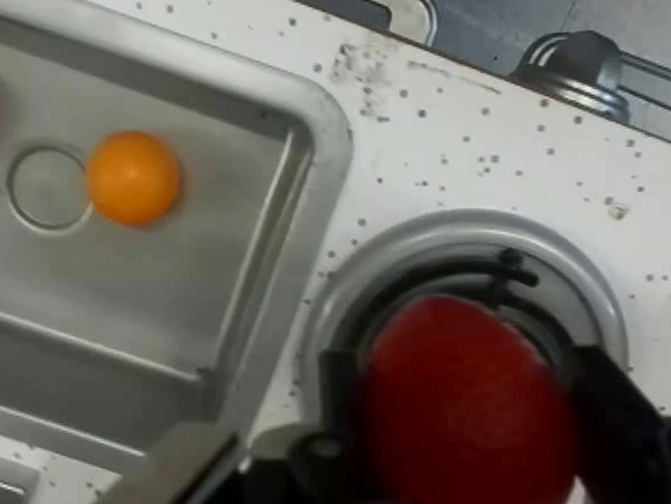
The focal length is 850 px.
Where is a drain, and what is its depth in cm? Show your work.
Location: (50, 190)
Edge pixels: (41, 146), (53, 230)
Size in the image = sqrt((53 - 41)^2 + (230 - 146)^2) = 85 px
Actual size: about 3.9 cm
Distance from the camera = focal length * actual size / size in the image = 850 * 3.9 / 85 = 39.0 cm
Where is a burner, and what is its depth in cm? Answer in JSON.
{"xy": [432, 271], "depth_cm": 34.9}
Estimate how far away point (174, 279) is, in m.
0.41
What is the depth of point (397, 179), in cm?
34.6
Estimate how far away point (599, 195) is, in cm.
34.6
